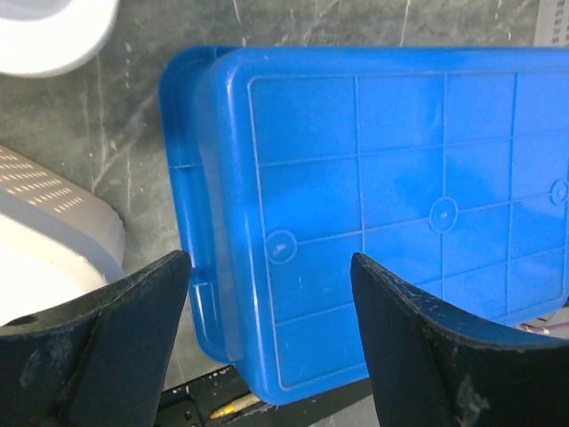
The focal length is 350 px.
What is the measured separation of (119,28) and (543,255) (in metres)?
0.43

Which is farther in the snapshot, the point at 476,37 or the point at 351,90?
the point at 476,37

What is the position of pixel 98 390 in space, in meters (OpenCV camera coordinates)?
(-0.044, 0.042, 0.082)

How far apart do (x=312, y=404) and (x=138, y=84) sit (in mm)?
393

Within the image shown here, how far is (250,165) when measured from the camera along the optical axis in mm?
217

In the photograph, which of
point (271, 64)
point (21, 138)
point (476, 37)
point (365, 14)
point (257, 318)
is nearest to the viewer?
point (271, 64)

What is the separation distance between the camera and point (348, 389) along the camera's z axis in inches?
16.95

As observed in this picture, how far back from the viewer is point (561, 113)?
0.986ft

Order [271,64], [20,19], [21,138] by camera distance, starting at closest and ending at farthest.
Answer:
[20,19]
[271,64]
[21,138]

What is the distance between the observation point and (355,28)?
35.7 centimetres

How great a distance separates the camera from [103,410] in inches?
3.33

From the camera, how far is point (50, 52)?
15.5 cm

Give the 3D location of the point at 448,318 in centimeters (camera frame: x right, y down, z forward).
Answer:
(3.9, 2.4, 8.1)

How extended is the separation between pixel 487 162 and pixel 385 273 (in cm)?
21.9

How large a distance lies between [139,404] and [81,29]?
0.16 meters

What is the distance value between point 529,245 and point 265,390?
26.7 centimetres

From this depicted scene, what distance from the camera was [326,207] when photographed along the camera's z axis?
0.785 feet

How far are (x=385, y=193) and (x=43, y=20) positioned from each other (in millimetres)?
219

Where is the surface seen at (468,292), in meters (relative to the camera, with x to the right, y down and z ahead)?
(0.161, 0.066, 0.300)

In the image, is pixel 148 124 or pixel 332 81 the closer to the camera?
pixel 332 81

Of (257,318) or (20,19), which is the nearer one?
(20,19)

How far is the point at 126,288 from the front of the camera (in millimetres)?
103

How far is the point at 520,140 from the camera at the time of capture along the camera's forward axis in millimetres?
290
